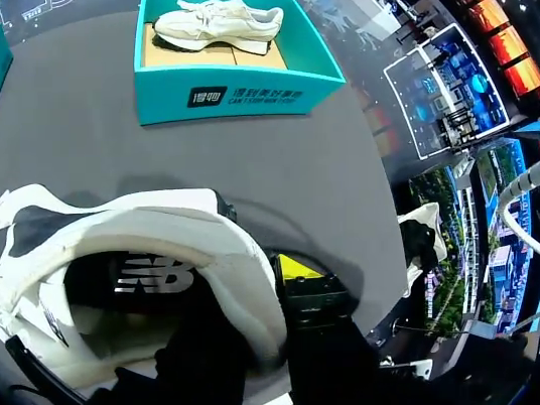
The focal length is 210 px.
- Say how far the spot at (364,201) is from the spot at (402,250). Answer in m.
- Around 0.25 m
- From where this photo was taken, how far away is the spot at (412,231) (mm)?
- Around 1141 mm
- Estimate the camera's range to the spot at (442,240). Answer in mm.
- Around 1138 mm
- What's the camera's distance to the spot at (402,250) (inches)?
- Around 23 in
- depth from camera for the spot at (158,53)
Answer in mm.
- Around 314 mm
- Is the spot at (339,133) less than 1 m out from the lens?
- Yep
